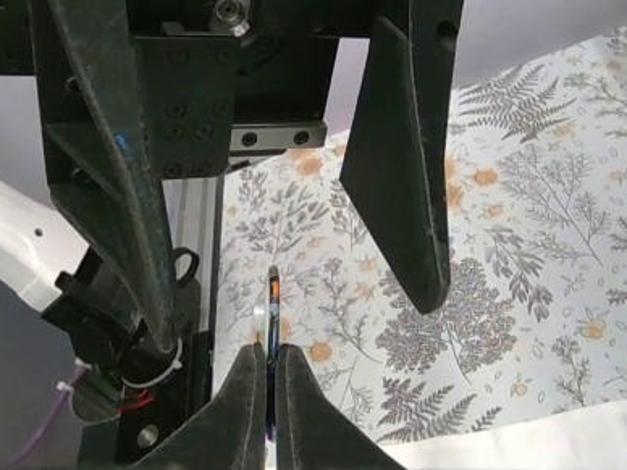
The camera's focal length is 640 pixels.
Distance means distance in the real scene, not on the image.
Prompt: Distance of pixel (555, 205) relative to pixel (222, 272)?
Response: Approx. 31.4 centimeters

Prompt: Would you say pixel (222, 272) lies more than 100 centimeters from where the camera is? Reply YES or NO.
Response: NO

Prompt: From the camera's point of view, which is nearer: pixel (29, 285) or pixel (555, 205)?
Response: Pixel (29, 285)

Prompt: How far from the camera would you say pixel (186, 157) is?
Response: Approx. 20.6 centimeters

